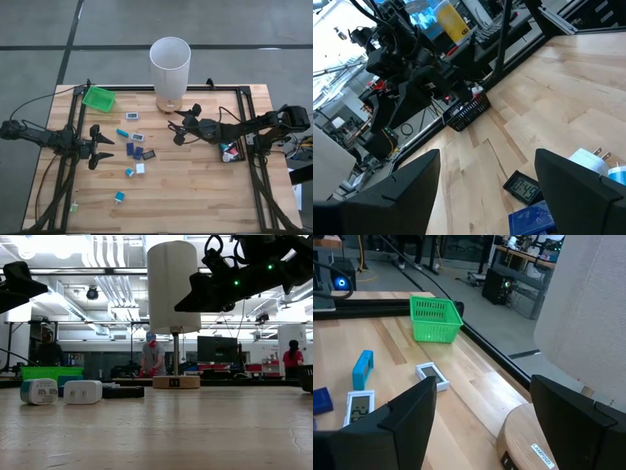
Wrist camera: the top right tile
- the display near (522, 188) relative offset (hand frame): 2.5 inches right, 5.2 inches down, 5.6 inches forward
